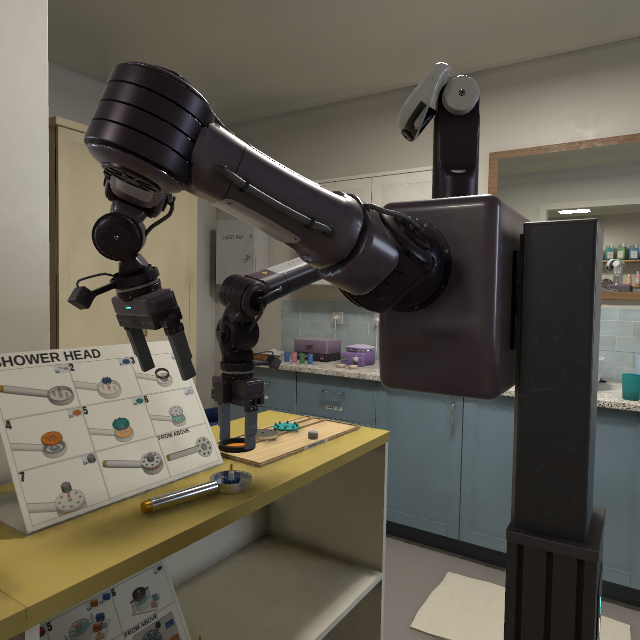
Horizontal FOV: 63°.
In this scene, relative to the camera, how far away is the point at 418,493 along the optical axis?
99.96 inches

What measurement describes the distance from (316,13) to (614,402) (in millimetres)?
2064

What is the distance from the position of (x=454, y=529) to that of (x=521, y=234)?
206.6 cm

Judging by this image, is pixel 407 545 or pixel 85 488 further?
pixel 407 545

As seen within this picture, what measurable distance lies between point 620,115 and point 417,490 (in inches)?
80.85

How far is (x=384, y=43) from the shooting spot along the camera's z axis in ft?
8.378

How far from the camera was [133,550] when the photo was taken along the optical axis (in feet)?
2.474

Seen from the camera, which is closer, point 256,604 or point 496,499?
point 256,604

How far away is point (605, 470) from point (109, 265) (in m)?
2.474

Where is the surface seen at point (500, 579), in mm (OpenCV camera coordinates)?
(795, 1143, 2288)

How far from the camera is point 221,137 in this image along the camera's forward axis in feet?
1.525

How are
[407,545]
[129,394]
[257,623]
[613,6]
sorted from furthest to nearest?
[407,545], [613,6], [257,623], [129,394]

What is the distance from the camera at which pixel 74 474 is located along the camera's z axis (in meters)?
0.885

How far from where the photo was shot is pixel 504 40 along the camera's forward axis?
8.206ft

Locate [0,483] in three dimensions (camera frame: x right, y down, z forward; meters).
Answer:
(-0.618, 0.316, 1.004)

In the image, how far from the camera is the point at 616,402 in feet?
6.698

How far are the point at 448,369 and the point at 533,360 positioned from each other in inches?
4.59

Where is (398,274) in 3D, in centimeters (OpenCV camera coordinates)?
(8.9, -5.2, 59.2)

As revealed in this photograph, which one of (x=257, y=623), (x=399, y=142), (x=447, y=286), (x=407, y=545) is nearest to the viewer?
(x=447, y=286)

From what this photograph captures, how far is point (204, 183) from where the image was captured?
18.53 inches

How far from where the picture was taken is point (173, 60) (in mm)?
2786

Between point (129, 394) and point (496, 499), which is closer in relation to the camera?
point (129, 394)

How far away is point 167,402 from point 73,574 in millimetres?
445
